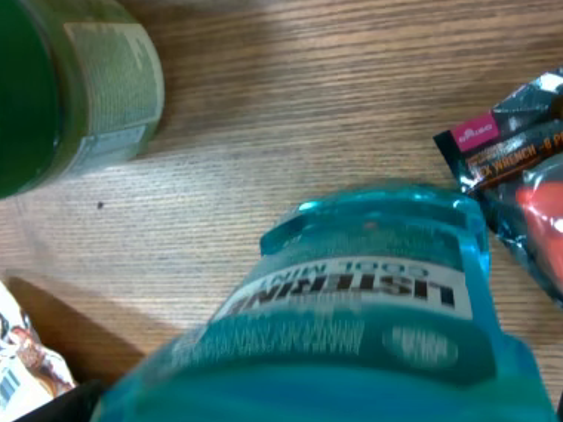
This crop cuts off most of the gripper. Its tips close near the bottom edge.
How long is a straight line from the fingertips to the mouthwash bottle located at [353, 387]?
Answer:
The mouthwash bottle located at [353, 387] is 30 mm away.
